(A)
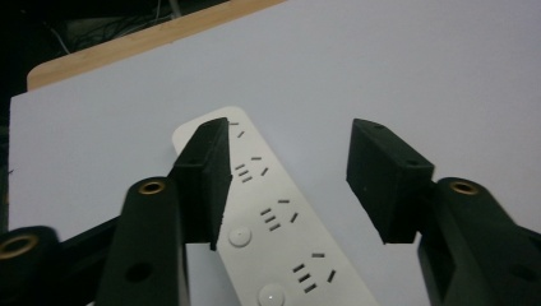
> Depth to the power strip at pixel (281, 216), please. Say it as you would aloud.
eighteen centimetres
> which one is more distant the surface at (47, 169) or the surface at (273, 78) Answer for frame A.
the surface at (273, 78)
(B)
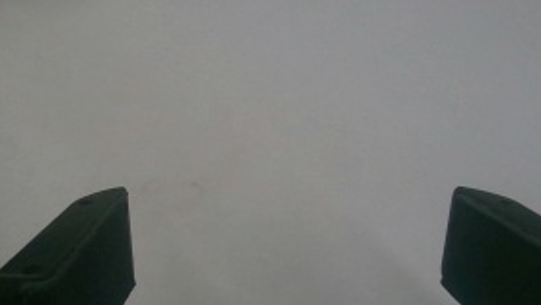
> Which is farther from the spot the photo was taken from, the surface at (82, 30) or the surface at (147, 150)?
the surface at (82, 30)
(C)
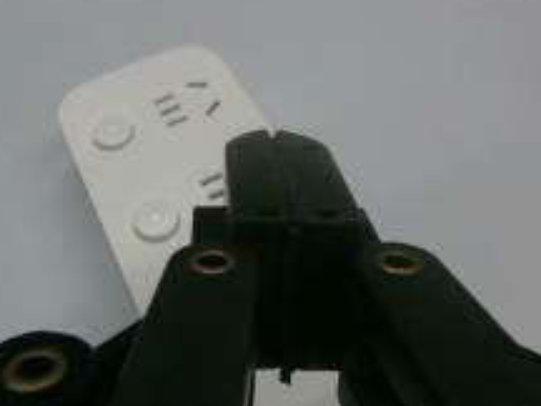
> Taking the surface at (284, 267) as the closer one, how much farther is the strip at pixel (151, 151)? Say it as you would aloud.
ten centimetres
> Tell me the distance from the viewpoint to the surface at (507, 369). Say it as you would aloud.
six centimetres
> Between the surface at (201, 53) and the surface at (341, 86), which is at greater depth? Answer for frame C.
the surface at (341, 86)
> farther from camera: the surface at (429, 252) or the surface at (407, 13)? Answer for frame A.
the surface at (407, 13)
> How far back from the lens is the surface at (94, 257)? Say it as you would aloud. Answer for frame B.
seven centimetres
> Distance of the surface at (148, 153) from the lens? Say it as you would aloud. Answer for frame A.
twenty-six centimetres
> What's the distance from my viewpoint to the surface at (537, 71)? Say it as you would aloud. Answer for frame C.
twenty-six centimetres
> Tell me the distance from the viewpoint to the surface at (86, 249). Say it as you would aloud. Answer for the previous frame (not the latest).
seven centimetres
